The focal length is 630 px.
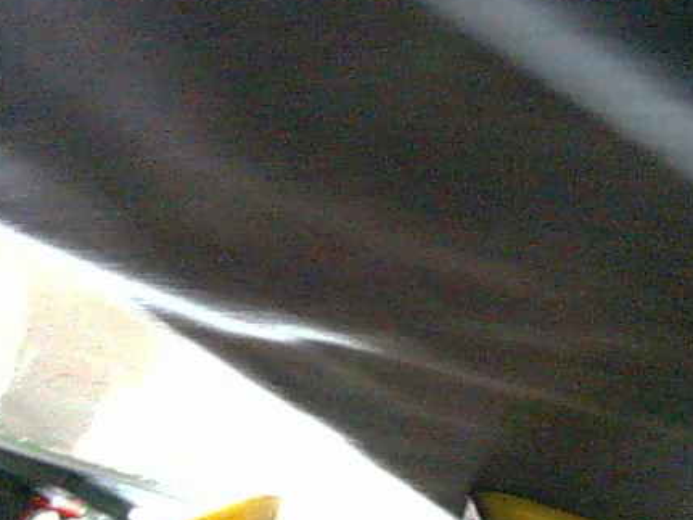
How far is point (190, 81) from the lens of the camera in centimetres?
6.3

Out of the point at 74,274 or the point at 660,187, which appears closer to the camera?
the point at 660,187

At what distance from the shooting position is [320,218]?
0.231 feet

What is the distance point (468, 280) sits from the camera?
2.72 inches

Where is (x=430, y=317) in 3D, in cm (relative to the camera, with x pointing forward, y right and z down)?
(7.7, 1.0, 0.7)

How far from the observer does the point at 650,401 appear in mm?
72

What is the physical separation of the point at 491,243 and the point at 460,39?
0.02 m

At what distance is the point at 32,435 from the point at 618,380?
277 millimetres

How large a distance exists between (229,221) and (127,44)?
23 millimetres

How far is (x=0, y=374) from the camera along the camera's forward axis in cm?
19.8

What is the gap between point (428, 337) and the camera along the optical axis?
0.262 ft

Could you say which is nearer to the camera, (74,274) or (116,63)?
(116,63)

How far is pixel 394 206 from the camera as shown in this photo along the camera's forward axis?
0.213 ft

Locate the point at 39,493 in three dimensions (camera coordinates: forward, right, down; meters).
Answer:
(0.394, -0.193, 0.147)

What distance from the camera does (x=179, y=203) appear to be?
0.08 m

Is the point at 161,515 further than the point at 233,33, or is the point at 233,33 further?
the point at 161,515

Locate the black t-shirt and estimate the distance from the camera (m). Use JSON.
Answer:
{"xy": [536, 269], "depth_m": 0.064}
